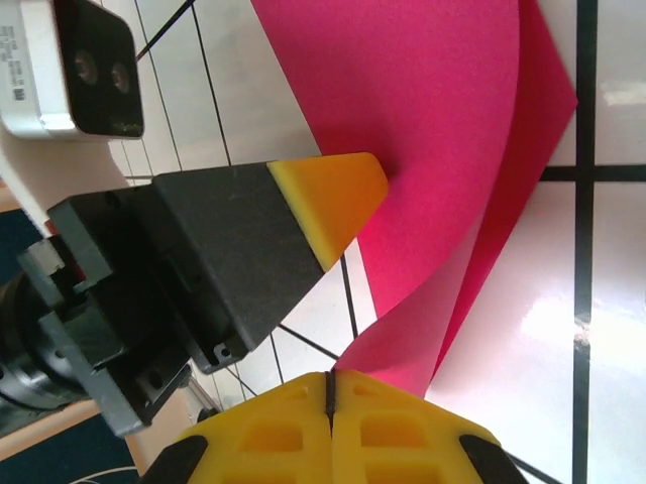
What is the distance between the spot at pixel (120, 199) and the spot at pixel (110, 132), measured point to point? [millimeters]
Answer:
Measured in 3D, the distance from the spot at pixel (120, 199) to the spot at pixel (110, 132) is 35 millimeters.
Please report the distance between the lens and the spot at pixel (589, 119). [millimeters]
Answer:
The range from the camera to the spot at pixel (589, 119) is 88 millimeters.
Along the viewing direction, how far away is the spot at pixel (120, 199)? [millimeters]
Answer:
Relative to the camera, the spot at pixel (120, 199) sits at a depth of 118 millimeters.
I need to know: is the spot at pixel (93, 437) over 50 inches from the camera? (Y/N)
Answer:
N
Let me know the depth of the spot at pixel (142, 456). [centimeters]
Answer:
The camera sees the spot at pixel (142, 456) at a depth of 70.9 centimeters.
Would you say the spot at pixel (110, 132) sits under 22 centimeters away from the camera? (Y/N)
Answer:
Y
